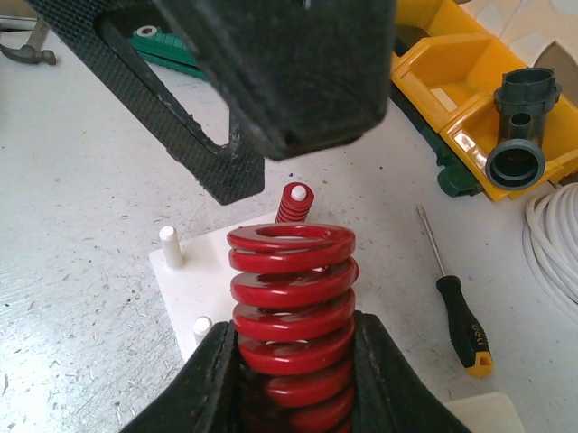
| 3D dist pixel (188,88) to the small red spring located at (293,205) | 26.4 centimetres |
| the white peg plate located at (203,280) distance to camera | 31.9 centimetres |
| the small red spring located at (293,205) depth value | 32.2 centimetres |
